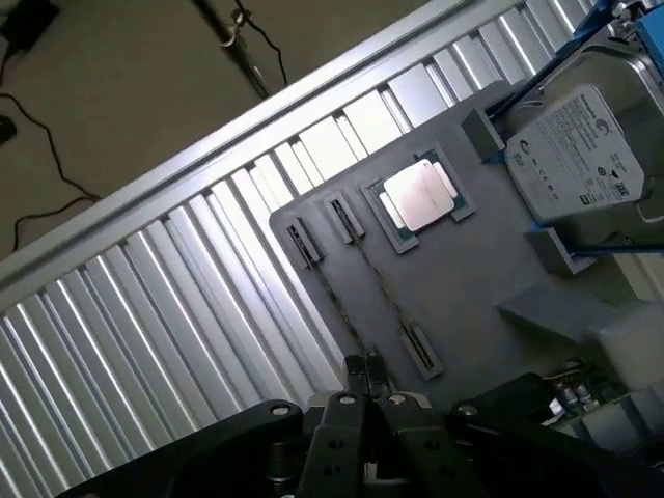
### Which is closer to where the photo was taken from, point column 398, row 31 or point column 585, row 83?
point column 585, row 83

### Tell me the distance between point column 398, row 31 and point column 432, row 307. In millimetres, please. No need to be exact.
212 millimeters

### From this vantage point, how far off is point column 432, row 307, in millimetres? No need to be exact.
301 millimeters

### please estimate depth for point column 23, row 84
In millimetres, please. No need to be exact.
1268 millimeters

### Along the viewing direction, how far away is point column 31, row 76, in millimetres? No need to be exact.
1267 millimeters

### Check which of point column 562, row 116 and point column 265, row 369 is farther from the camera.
point column 265, row 369

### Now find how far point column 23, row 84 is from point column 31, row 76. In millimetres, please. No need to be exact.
37 millimeters

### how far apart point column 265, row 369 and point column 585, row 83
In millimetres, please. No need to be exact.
272 millimeters

